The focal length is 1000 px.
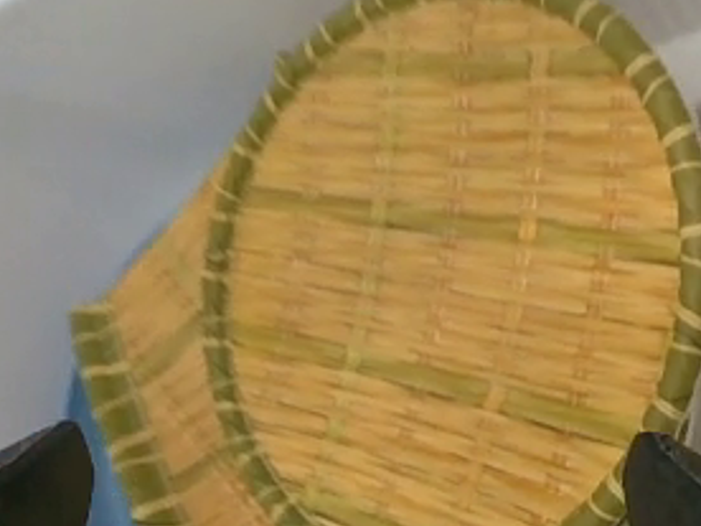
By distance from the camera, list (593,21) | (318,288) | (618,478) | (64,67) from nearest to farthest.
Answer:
(618,478) < (593,21) < (318,288) < (64,67)

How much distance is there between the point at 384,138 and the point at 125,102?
154 millimetres

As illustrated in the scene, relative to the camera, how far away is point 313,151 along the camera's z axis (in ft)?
1.063

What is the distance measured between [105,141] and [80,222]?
36 millimetres

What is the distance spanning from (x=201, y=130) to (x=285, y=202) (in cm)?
12.4

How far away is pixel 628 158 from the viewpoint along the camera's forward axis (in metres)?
0.244

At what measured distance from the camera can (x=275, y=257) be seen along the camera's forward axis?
32.9cm

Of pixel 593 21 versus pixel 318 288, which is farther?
pixel 318 288

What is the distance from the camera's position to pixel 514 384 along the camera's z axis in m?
0.261

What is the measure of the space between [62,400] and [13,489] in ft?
0.956

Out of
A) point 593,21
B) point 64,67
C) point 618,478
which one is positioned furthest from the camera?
point 64,67

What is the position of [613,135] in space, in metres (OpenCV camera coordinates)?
(0.066, -0.031, 0.248)

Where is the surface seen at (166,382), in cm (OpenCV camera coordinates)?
(-6.3, 4.1, 34.1)

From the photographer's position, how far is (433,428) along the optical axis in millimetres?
279

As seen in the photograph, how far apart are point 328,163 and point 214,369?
0.255 feet

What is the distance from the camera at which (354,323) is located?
306 millimetres

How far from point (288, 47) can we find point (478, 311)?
0.157 metres

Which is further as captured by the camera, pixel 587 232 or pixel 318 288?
pixel 318 288

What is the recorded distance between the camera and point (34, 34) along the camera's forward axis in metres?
0.374

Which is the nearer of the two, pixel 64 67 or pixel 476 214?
pixel 476 214

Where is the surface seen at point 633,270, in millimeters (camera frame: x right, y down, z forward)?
(69, 2, 239)

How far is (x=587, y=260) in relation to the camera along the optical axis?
25.0 centimetres

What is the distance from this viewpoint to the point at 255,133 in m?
0.336
